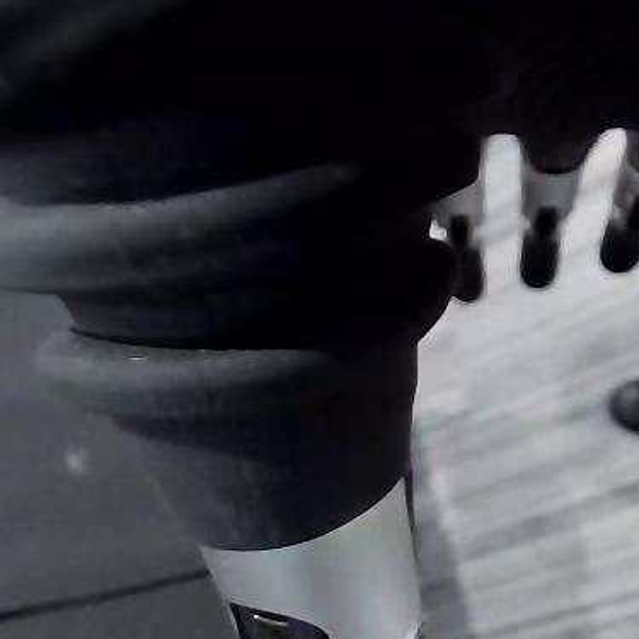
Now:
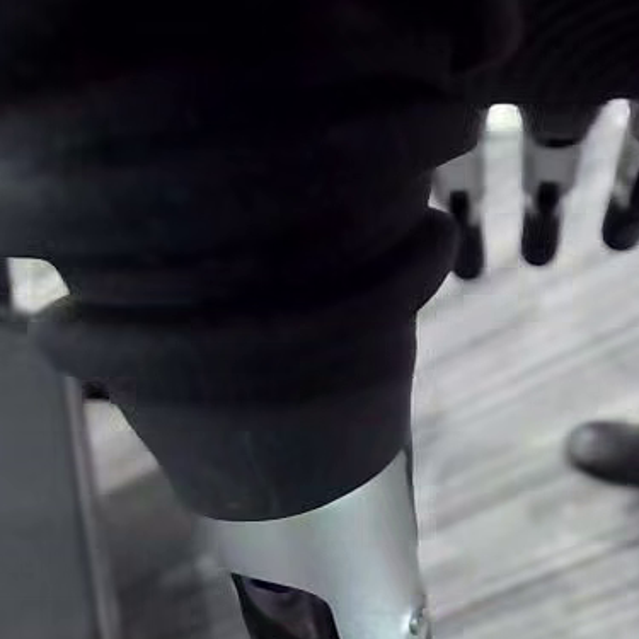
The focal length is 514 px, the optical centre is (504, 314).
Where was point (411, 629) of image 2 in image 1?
on the gripper
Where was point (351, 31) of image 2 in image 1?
on the gripper
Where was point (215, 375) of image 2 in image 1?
on the gripper
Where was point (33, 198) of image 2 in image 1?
on the gripper
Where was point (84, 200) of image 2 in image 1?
on the gripper
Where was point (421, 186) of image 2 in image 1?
on the gripper
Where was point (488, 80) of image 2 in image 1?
on the gripper
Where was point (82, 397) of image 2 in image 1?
hidden
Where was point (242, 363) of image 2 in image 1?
on the gripper
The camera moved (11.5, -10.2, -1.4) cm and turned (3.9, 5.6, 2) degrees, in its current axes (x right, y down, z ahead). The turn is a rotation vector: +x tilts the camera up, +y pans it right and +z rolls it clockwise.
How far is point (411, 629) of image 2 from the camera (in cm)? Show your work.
Same point in image 1: it moves with the camera, so can't triangulate
Estimated depth ≈ 10.7 cm
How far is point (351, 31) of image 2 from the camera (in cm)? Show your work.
Same point in image 1: it moves with the camera, so can't triangulate
Estimated depth ≈ 4.9 cm
